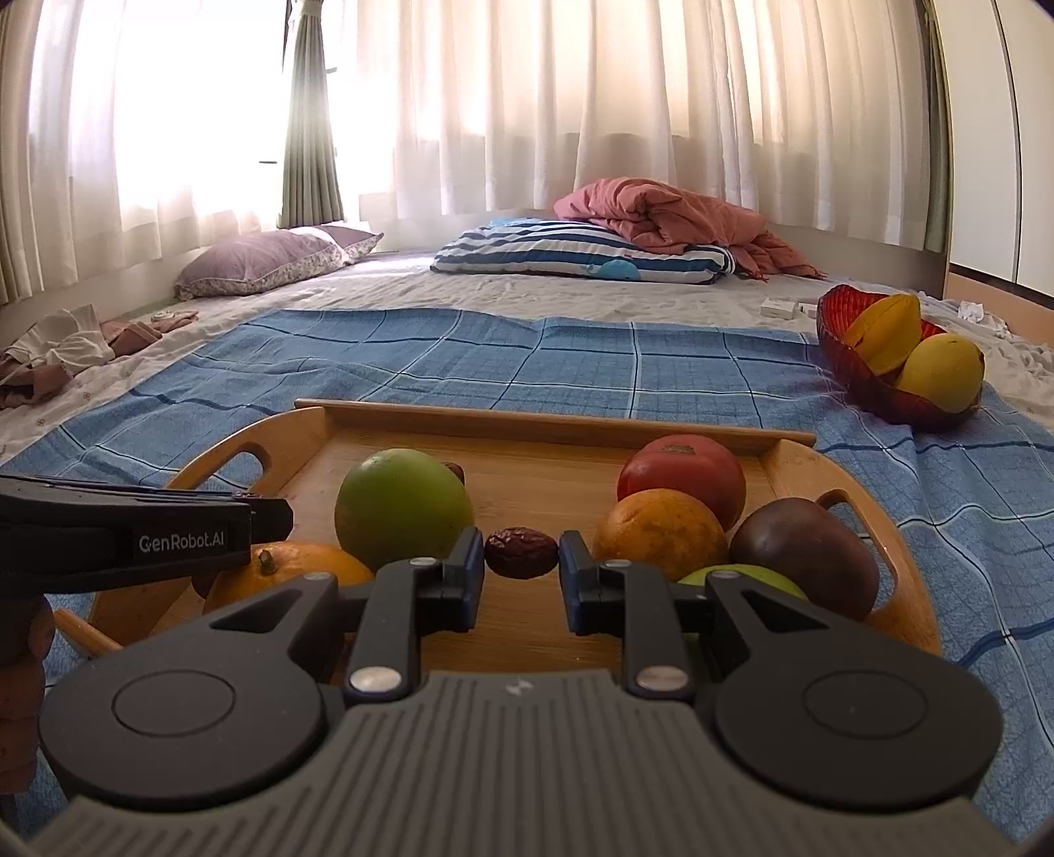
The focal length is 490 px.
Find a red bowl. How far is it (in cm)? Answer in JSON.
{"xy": [840, 308], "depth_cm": 45.7}
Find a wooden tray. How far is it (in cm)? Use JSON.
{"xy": [539, 471], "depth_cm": 29.0}
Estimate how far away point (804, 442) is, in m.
0.29
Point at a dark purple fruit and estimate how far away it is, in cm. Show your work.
Pixel: (514, 552)
Opposite edges: (521, 527), (521, 579)
Span in pixels = 579 - 527 = 52 px
True span: about 1.4 cm
Distance from the camera = focal length * true span / span in pixels = 490 * 1.4 / 52 = 13.2 cm
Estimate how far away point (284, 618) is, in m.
0.07
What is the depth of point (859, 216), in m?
1.28
